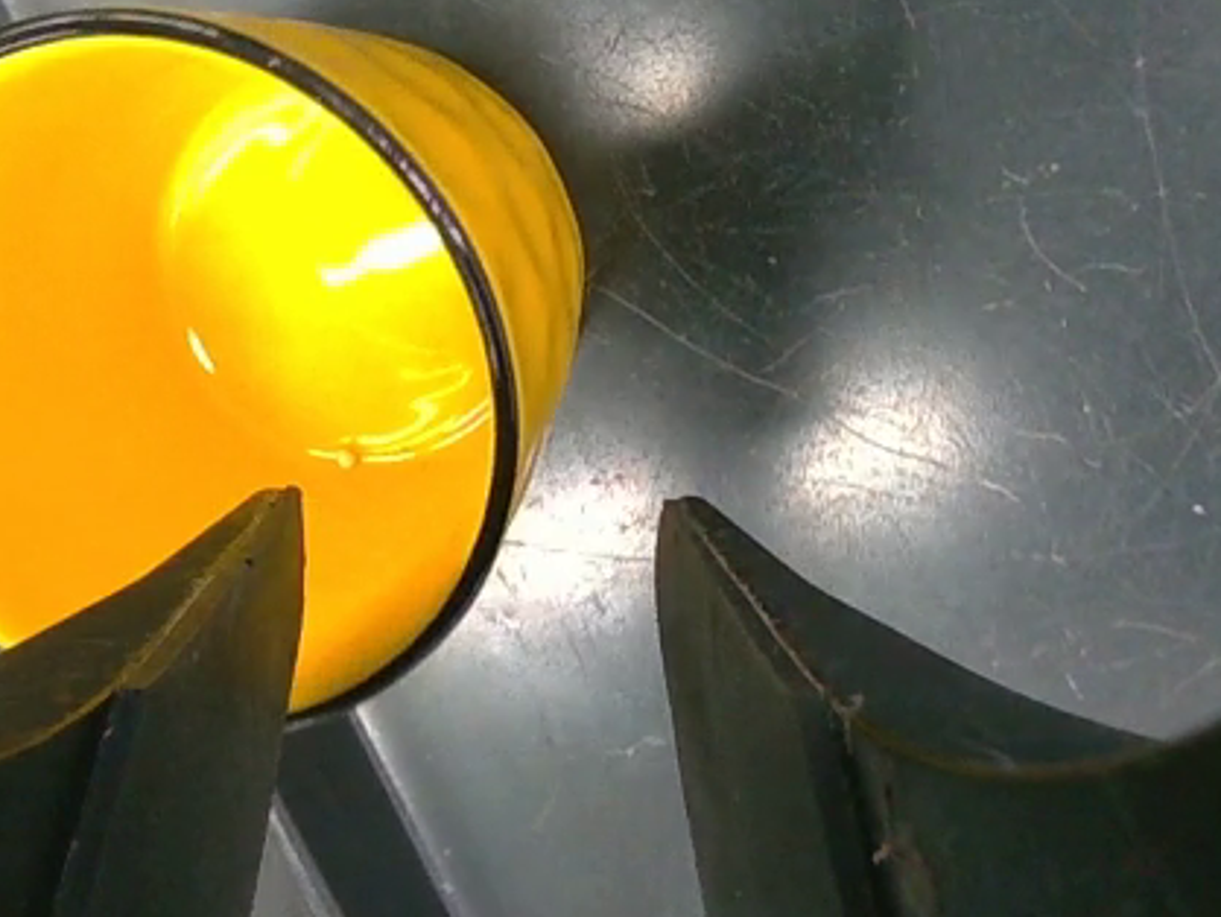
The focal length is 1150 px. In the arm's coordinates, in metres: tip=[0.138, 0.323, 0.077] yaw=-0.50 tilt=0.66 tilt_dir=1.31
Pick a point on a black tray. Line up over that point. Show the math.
Black tray: at (959, 18)
Spot straight below the gripper: (475, 512)
Offset right in the picture ≈ 0.066 m
Offset up in the picture ≈ 0.065 m
Picture right, in the arm's axes = (cos(yaw), sin(yaw)) = (cos(-0.50), sin(-0.50)) = (0.878, -0.479)
Picture up, in the arm's axes = (-sin(yaw), cos(yaw)) = (0.479, 0.878)
Move = offset right × picture right + offset up × picture up = 0.066 × (0.878, -0.479) + 0.065 × (0.479, 0.878) = (0.089, 0.025) m
New position = tip + move = (0.138, 0.323) + (0.089, 0.025) = (0.227, 0.348) m
Distance to move = √(0.089² + 0.025²) = 0.092 m
Lined up before moving (within 0.02 m)? 0.092 ≥ 0.02, so no
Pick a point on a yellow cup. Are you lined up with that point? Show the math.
Yellow cup: at (167, 267)
Spot straight below the gripper: (475, 512)
Offset right in the picture ≈ -0.063 m
Offset up in the picture ≈ 0.025 m
Picture right, in the arm's axes = (cos(yaw), sin(yaw)) = (cos(-0.50), sin(-0.50)) = (0.878, -0.479)
Picture up, in the arm's axes = (-sin(yaw), cos(yaw)) = (0.479, 0.878)
Move = offset right × picture right + offset up × picture up = -0.063 × (0.878, -0.479) + 0.025 × (0.479, 0.878) = (-0.043, 0.052) m
New position = tip + move = (0.138, 0.323) + (-0.043, 0.052) = (0.095, 0.375) m
Distance to move = √((-0.043)² + 0.052²) = 0.067 m
Lined up (within 0.02 m)? 0.067 ≥ 0.02, so no
